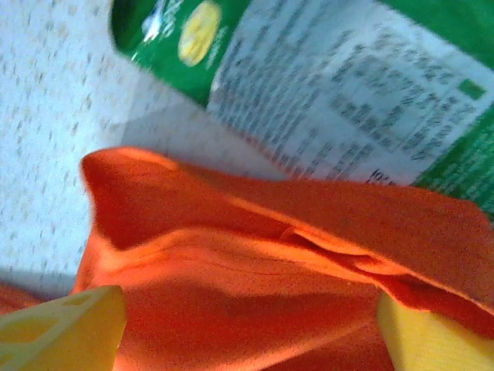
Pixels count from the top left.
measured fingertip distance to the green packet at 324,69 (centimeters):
6.9
